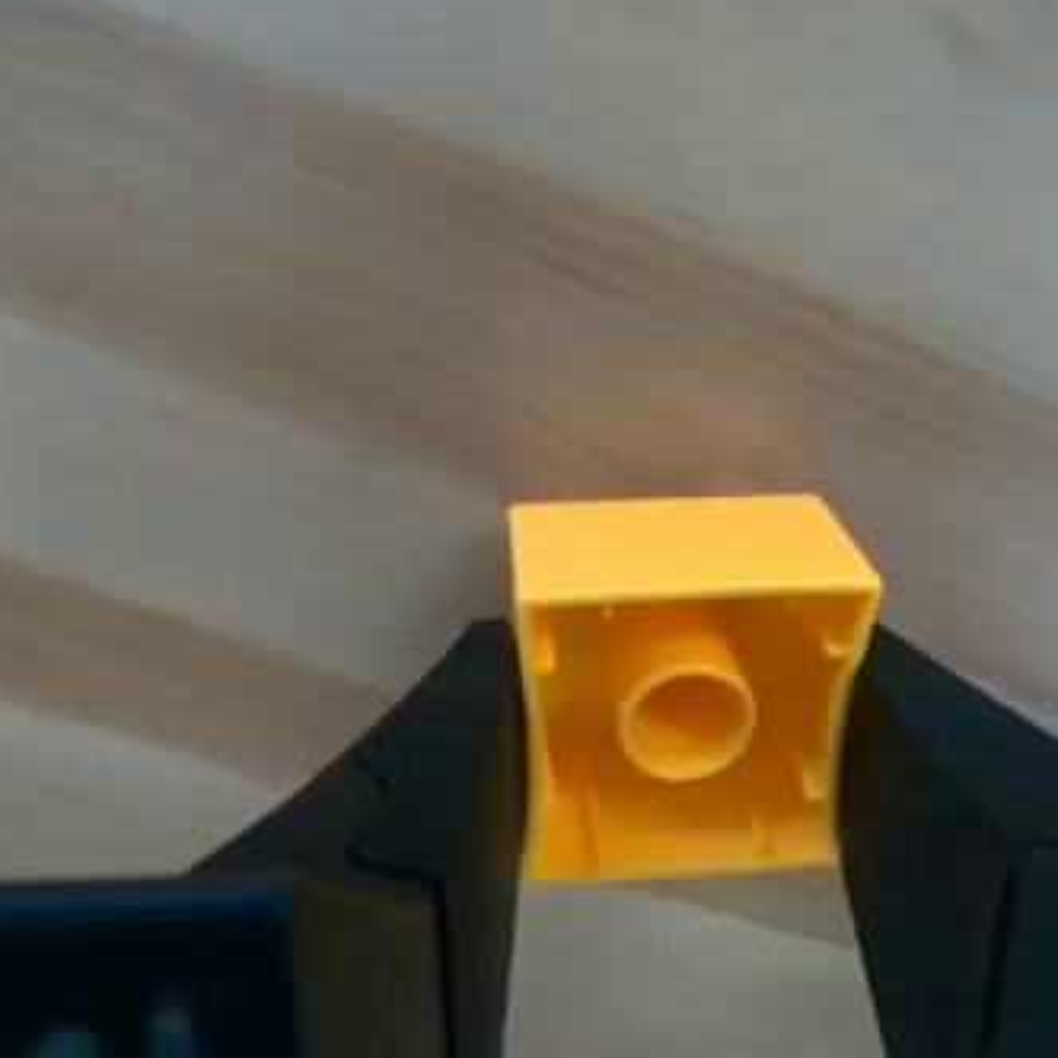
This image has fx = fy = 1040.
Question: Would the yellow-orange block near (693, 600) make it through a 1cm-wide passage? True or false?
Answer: False.

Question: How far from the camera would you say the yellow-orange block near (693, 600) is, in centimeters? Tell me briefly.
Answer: That's 9.6cm.

